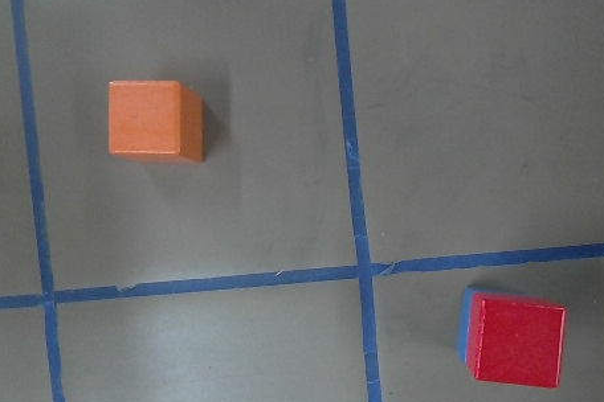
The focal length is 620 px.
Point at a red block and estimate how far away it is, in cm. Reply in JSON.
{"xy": [515, 333], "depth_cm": 36.0}
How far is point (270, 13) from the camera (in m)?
0.451
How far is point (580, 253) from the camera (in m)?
0.449
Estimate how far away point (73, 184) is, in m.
0.469
